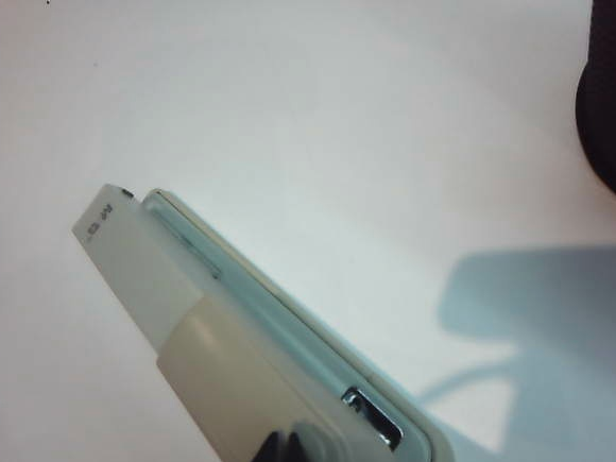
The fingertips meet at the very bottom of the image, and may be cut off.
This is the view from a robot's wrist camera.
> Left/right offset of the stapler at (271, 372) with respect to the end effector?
Left by 5 millimeters.
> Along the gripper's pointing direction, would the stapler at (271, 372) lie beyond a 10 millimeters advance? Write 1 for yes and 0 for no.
1
